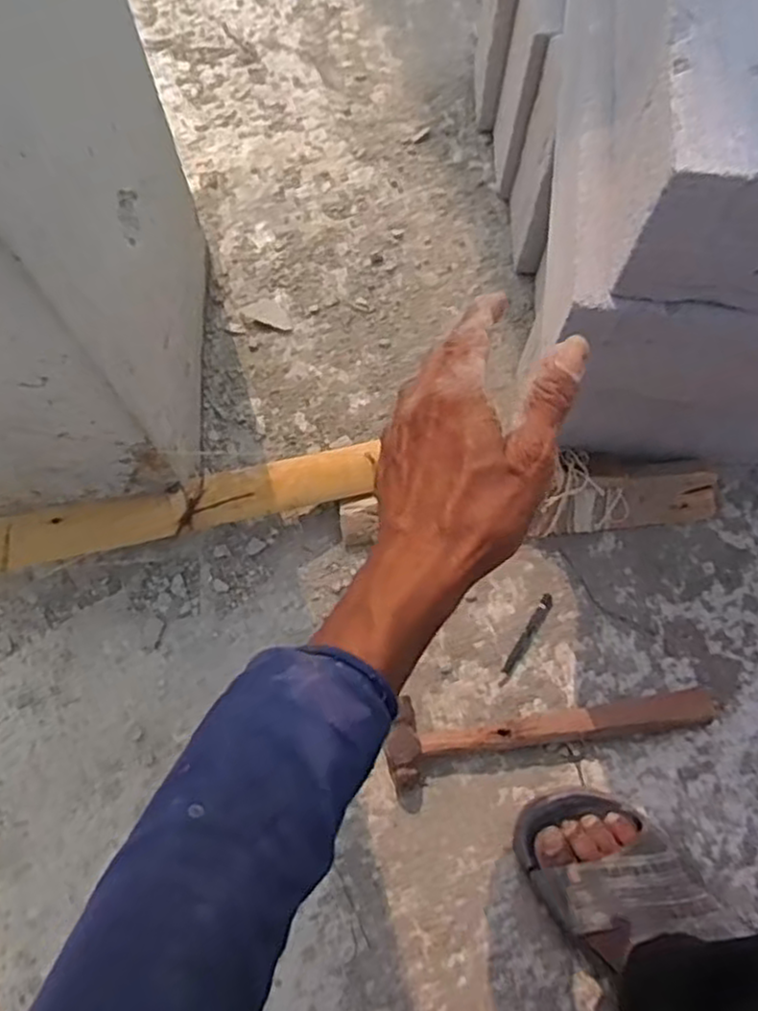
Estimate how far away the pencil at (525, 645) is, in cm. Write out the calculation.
Edges: (550, 595), (500, 685)
Physical size parallel to the image plane: about 9.3 cm
Size in the image = sqrt((550 - 500)^2 + (685 - 595)^2) = 103 px
Focal length: about 740 px
Depth = focal length * physical size / size in the image = 740 * 9.3 / 103 = 66.8 cm
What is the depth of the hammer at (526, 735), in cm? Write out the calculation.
Edges: (386, 764), (705, 691)
Physical size parallel to the image plane: about 28.2 cm
Size in the image = sqrt((705 - 386)^2 + (764 - 691)^2) = 327 px
Depth = focal length * physical size / size in the image = 740 * 28.2 / 327 = 63.8 cm
